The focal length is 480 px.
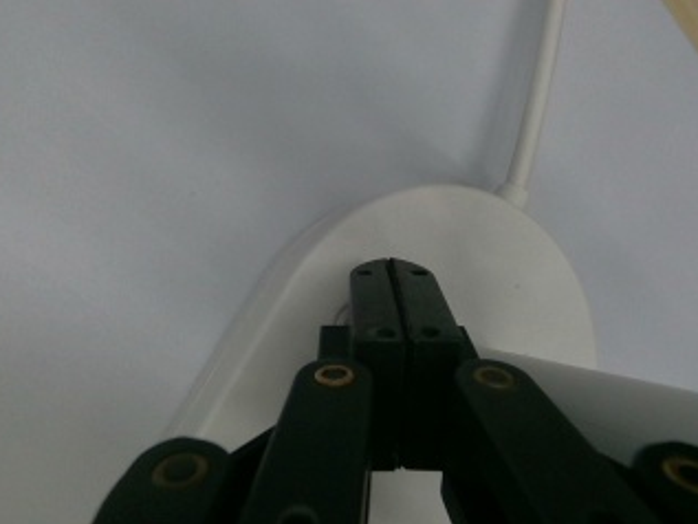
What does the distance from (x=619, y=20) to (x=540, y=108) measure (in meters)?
0.072

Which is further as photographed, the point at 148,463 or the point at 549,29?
the point at 549,29

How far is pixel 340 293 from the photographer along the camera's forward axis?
114 millimetres

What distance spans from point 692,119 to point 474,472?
0.210m

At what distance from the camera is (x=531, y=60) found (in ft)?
0.570

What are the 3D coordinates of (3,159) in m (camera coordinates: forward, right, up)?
(0.111, -0.082, 0.024)

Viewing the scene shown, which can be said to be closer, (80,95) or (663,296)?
(80,95)

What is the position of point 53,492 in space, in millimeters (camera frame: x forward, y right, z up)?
(113, -71, -55)

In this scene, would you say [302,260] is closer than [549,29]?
Yes

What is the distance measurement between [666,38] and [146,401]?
238 mm

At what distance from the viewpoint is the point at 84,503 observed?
0.115 m

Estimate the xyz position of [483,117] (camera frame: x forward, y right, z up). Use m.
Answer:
(0.164, 0.046, 0.049)

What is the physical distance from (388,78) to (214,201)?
6.8 cm

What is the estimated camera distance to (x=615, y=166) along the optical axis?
188 millimetres

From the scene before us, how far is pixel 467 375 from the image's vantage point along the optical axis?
0.231 ft

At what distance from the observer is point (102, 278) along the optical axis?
4.65 inches

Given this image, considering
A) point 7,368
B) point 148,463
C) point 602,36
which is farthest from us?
point 602,36

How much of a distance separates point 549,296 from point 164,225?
111mm

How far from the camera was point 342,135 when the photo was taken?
0.144 meters

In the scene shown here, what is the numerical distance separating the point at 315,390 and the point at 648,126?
0.637 ft

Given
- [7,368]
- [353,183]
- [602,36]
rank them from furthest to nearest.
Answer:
[602,36], [353,183], [7,368]

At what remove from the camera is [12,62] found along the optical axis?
112 mm

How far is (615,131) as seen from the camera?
0.189 m
